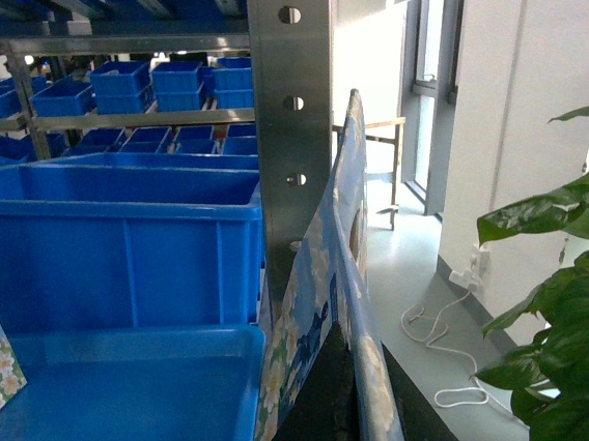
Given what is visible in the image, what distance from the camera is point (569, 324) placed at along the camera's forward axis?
2.618 ft

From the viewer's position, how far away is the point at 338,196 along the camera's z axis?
0.13 metres

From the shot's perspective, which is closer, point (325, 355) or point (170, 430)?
point (325, 355)

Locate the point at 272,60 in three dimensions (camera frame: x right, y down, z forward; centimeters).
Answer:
(-1.3, -9.7, 25.5)

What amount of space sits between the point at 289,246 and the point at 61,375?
0.31 m

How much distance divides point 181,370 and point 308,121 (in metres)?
0.31

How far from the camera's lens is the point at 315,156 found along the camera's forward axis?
0.28m

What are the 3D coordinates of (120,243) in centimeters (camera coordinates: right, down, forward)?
(-18.5, 2.5, 44.8)

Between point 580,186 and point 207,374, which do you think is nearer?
point 207,374

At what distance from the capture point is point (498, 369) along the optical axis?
3.149 feet

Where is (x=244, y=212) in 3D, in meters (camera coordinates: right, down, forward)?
(-0.052, -0.008, 0.440)

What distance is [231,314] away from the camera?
472mm

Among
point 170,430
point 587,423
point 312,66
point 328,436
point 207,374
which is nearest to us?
point 328,436

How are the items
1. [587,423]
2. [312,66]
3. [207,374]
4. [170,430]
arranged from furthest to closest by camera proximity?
[587,423], [207,374], [170,430], [312,66]

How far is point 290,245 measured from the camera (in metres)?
0.30

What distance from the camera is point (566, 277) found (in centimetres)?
86.5

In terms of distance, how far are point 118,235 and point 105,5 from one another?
662 millimetres

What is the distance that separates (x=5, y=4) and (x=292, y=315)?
3.300ft

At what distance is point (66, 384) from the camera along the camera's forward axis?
0.41 metres

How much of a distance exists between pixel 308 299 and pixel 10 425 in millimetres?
367

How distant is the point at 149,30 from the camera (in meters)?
0.91

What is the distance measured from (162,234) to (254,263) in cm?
10.6

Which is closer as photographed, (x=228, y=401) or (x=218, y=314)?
(x=228, y=401)
